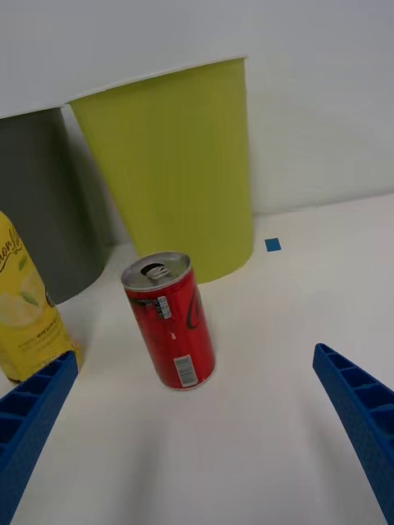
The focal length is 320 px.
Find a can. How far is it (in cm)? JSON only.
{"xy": [164, 298], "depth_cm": 21.7}
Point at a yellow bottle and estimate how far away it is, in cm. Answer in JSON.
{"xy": [30, 330], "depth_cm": 26.2}
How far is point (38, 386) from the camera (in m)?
0.126
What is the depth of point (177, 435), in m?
0.231
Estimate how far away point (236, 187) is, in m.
0.363
